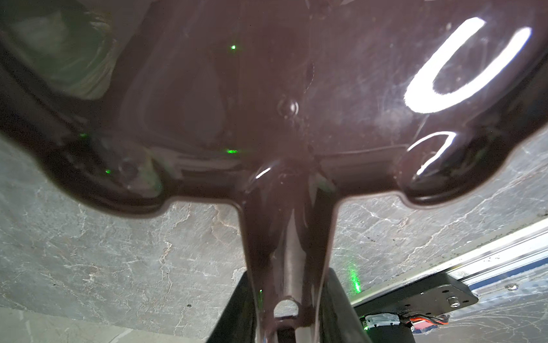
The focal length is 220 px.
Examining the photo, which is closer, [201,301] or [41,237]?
[41,237]

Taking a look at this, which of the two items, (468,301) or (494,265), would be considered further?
(468,301)

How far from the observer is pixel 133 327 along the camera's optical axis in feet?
1.02

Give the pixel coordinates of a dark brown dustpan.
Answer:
(281, 76)

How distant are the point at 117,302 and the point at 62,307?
0.07 meters

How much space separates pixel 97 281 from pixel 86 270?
22 millimetres

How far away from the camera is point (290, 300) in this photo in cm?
7.4

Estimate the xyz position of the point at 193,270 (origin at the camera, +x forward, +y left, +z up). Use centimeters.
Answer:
(20.1, 7.0, -8.0)

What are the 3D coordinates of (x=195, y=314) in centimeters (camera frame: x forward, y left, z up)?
(27.6, 9.2, -15.8)

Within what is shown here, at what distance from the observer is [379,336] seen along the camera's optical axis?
0.23 metres

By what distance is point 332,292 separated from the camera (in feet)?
0.22

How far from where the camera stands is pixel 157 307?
0.26 metres

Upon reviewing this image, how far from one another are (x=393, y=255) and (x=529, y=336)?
353mm

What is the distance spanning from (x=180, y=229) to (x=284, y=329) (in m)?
0.12

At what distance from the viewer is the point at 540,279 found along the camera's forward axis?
0.628 ft

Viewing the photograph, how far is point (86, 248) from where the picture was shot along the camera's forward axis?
0.597 feet

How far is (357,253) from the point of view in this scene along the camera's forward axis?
0.18m

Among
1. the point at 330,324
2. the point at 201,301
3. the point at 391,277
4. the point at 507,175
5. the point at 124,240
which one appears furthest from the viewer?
the point at 201,301
